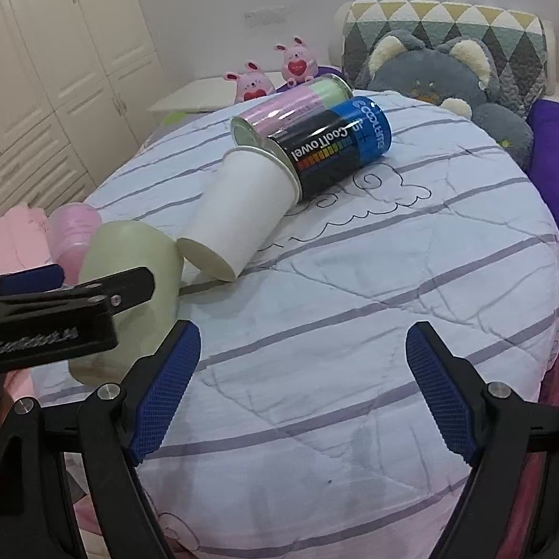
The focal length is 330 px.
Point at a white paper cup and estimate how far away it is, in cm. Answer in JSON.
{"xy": [253, 191], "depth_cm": 22.9}
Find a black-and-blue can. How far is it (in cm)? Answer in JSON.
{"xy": [329, 145], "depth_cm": 25.9}
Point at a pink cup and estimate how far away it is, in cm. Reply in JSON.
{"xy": [74, 224], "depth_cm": 25.5}
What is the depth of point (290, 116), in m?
0.310
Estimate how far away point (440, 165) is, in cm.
28.4
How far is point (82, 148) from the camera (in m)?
1.534
